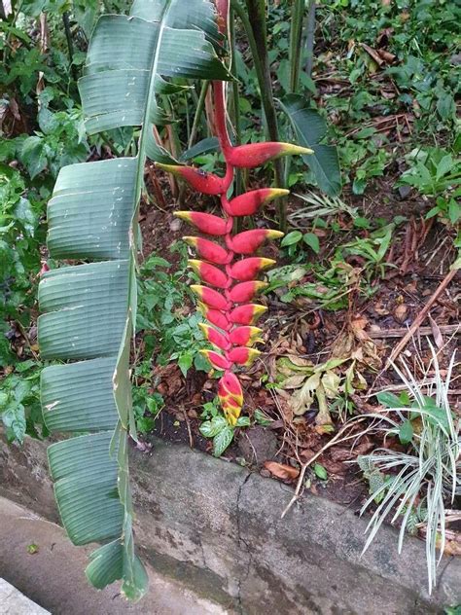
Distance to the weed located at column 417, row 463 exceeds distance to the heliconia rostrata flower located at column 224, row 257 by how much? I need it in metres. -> 0.26
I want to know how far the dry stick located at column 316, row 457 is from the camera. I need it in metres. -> 1.80
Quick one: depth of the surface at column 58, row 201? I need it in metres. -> 1.36
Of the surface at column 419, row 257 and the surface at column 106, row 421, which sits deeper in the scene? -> surface at column 419, row 257
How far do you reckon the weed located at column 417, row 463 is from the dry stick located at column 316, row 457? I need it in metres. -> 0.21
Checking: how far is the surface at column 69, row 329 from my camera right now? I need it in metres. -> 1.35
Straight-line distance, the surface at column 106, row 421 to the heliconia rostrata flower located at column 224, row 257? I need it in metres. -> 0.33
